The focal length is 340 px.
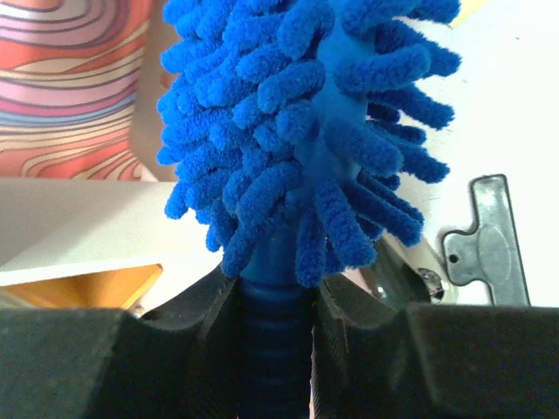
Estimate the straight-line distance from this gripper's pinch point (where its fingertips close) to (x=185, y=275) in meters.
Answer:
0.398

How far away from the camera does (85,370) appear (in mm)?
31

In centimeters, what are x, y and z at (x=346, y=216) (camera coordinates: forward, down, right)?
(8.2, 0.2, 1.6)

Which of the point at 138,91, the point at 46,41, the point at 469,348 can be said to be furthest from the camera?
the point at 138,91

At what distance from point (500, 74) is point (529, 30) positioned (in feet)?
0.088

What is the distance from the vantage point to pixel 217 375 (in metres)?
0.073

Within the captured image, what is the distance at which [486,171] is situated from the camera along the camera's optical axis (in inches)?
8.89

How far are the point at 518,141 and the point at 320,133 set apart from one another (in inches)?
7.42

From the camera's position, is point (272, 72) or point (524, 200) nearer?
point (272, 72)

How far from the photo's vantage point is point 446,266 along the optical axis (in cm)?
23.2

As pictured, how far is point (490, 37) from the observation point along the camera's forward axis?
0.222 meters

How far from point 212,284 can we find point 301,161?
44mm

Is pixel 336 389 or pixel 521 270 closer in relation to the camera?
pixel 336 389

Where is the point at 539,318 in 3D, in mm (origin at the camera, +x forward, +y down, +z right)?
(34, 11, 26)

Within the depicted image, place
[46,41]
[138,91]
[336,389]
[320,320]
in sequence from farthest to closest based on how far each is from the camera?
[138,91] > [46,41] > [320,320] > [336,389]

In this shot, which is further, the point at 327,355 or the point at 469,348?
the point at 327,355

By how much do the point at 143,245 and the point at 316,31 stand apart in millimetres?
320

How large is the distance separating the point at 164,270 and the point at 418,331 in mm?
571

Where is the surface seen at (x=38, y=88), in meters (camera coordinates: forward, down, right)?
(0.542, -0.193, -0.385)

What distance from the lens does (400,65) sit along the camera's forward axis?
0.078 meters

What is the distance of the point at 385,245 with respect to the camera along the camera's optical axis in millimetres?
227

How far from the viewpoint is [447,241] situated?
9.03 inches

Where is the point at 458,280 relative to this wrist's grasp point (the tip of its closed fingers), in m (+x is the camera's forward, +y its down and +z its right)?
(0.078, 0.030, 0.121)

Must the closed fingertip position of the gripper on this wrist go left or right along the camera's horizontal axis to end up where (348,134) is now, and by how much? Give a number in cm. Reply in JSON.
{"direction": "right", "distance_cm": 1.8}

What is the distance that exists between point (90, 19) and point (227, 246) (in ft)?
2.050

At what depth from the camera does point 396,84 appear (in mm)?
80

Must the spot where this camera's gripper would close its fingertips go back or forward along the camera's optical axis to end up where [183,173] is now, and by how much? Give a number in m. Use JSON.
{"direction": "back", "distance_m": 0.048}
